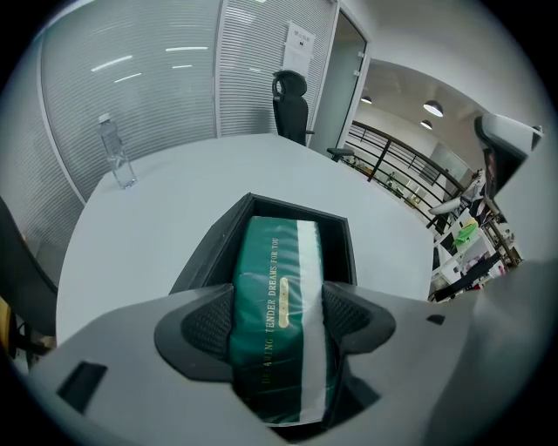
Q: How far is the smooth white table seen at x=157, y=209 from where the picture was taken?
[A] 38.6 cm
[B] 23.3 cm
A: [B] 23.3 cm
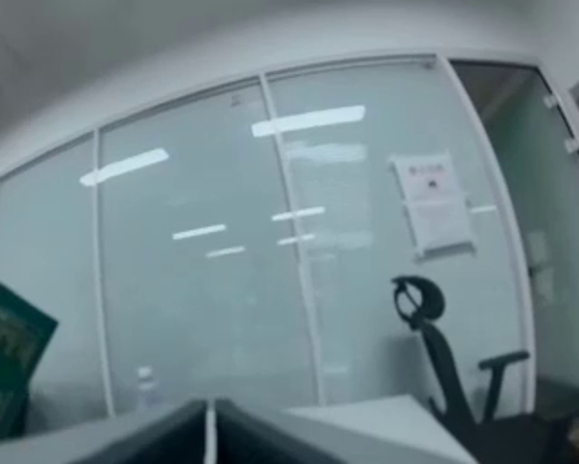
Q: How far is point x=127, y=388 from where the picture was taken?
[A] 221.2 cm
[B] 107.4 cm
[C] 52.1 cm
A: [B] 107.4 cm
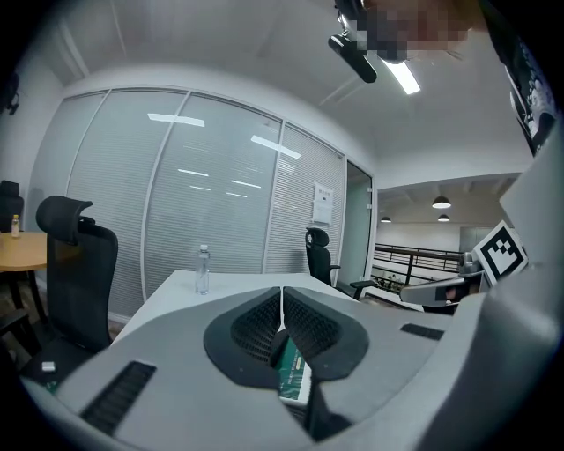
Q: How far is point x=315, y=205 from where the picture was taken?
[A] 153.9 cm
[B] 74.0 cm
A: [A] 153.9 cm
